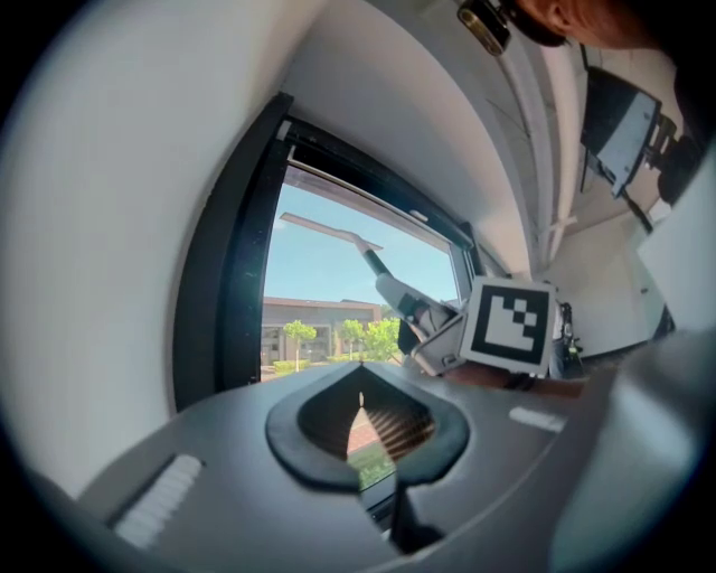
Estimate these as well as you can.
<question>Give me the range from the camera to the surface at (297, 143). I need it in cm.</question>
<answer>25.1 centimeters</answer>
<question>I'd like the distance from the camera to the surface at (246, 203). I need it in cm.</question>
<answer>18.1 centimeters</answer>
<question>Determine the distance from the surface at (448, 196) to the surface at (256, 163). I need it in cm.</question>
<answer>63.1 centimeters</answer>
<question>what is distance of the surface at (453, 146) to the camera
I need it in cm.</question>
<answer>36.1 centimeters</answer>
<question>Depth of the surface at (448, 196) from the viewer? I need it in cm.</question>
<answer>55.7 centimeters</answer>
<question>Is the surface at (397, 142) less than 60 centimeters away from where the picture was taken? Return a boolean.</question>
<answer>true</answer>
